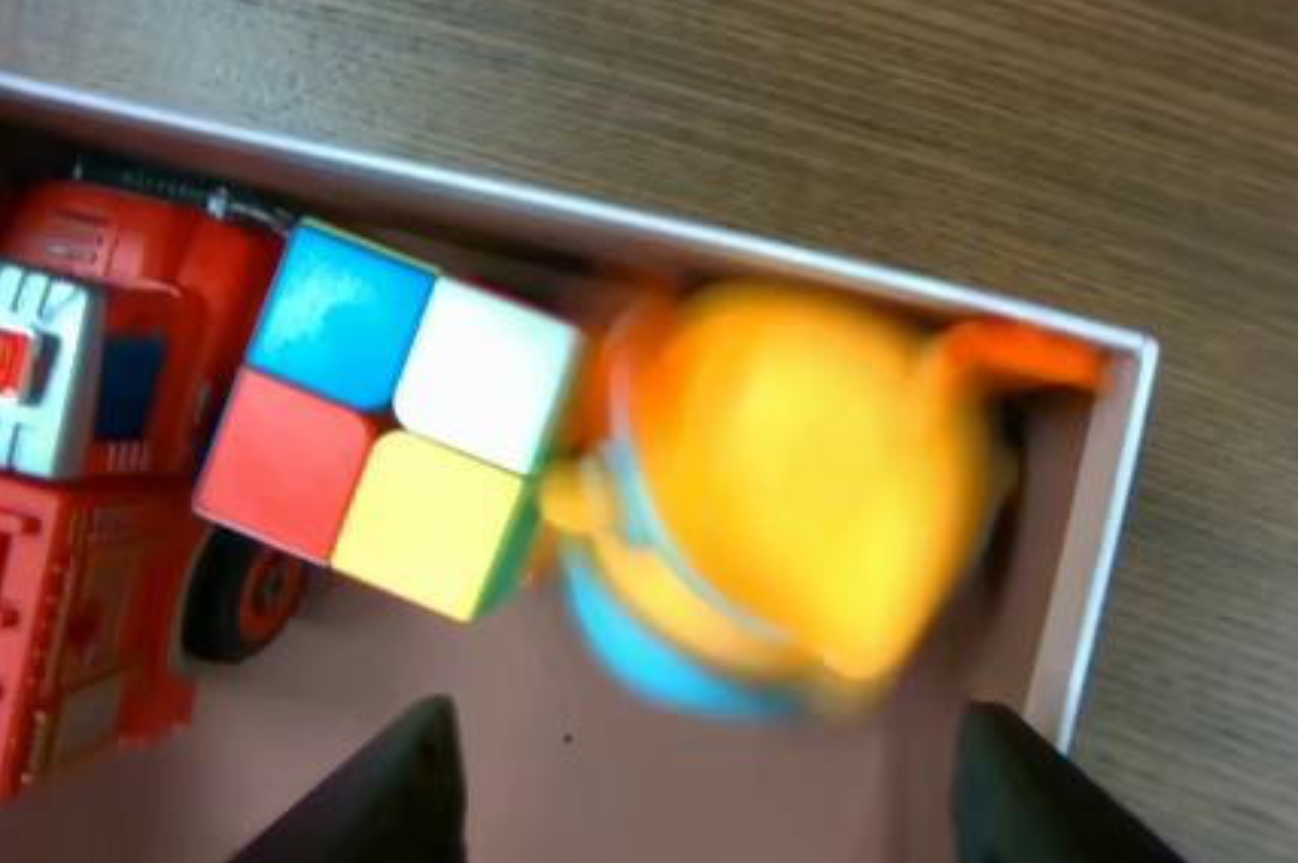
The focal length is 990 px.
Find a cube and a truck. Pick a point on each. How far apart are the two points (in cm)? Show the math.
Cube: pixel (478, 390), depth: about 15.1 cm
Truck: pixel (1, 587), depth: about 13.5 cm
Difference in the image plane: about 6.8 cm
Depth difference = 15.1 - 13.5 = 1.6 cm
Total distance = sqrt(difference in the image plane^2 + depth difference^2) = sqrt(6.8^2 + 1.6^2) = 7.0 cm
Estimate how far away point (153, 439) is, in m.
0.15
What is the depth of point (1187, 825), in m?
0.20
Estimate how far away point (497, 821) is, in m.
0.20
